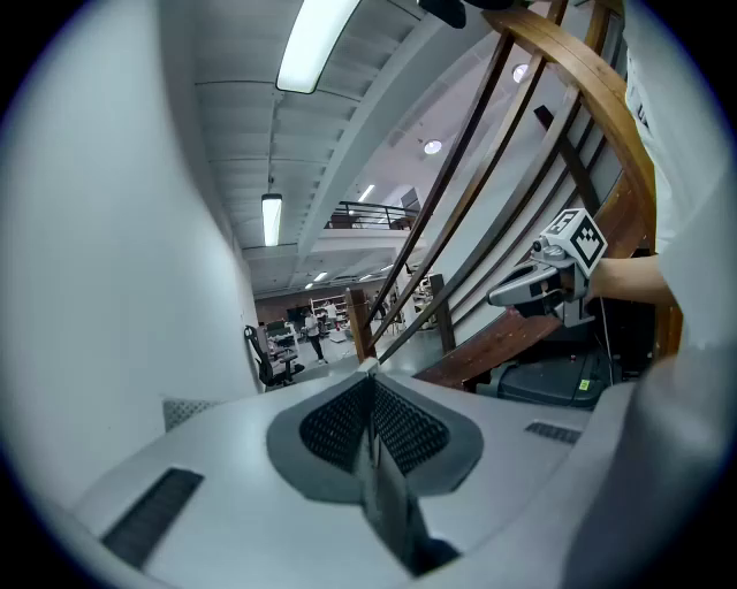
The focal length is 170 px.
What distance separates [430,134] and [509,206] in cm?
506.5

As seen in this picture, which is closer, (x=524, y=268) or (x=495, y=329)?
(x=524, y=268)

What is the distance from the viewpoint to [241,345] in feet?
5.483

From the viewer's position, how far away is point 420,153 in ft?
13.766

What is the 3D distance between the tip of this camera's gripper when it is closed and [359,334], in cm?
161.7

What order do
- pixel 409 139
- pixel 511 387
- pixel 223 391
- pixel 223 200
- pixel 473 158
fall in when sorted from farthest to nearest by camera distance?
pixel 409 139 > pixel 473 158 > pixel 223 200 > pixel 223 391 > pixel 511 387

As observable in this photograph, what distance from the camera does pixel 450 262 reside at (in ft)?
7.520

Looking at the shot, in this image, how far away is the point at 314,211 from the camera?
2.066 metres

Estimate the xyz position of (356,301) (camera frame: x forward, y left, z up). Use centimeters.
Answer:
(170.6, 10.5, -11.0)

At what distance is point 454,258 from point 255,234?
121.05 inches

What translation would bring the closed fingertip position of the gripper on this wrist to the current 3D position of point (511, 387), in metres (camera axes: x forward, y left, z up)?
(0.444, -0.608, -0.357)

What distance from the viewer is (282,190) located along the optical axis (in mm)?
1698

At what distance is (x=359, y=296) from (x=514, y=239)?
176.3 centimetres

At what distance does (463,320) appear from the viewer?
220.8cm

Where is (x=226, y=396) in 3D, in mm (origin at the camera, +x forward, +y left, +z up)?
(867, 945, -711)

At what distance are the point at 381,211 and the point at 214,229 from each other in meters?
4.403

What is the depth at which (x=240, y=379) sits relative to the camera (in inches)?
50.67

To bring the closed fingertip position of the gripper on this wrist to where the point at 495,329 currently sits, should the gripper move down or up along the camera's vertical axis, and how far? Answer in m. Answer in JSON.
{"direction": "down", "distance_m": 0.134}

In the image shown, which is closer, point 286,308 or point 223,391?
point 223,391

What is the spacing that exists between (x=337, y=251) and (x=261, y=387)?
2964 mm

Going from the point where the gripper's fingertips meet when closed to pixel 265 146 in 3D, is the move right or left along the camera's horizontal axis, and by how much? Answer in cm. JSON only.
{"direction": "left", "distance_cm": 84.5}

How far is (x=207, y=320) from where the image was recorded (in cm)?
91.5

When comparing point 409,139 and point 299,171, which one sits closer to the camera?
point 299,171

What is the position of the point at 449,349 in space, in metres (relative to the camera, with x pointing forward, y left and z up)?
(2.378, -1.235, -0.873)

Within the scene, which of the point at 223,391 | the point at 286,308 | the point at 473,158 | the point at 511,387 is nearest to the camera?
the point at 511,387

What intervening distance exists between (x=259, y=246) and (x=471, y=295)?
12.090 ft

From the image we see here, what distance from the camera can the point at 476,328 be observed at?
2.037 meters
